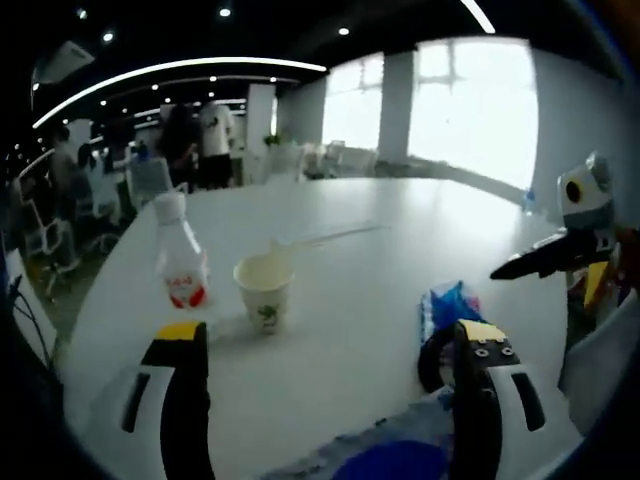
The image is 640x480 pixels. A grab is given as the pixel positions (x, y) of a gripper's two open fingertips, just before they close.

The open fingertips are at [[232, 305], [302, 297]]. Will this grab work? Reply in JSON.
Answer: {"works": true}

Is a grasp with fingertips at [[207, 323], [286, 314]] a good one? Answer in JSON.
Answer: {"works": false, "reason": "slips"}

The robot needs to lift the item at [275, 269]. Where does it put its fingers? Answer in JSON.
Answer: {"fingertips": [[233, 300], [294, 281]]}

